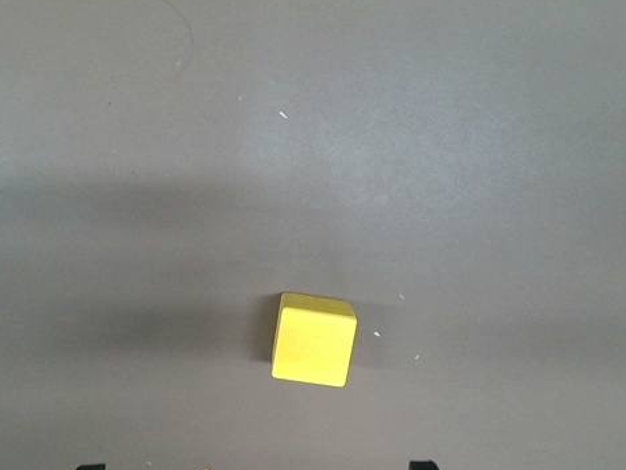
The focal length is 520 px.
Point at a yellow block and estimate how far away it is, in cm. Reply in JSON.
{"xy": [314, 341], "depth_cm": 33.4}
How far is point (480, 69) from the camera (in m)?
0.35
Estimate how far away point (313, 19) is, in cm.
33.8
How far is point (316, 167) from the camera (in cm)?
35.8
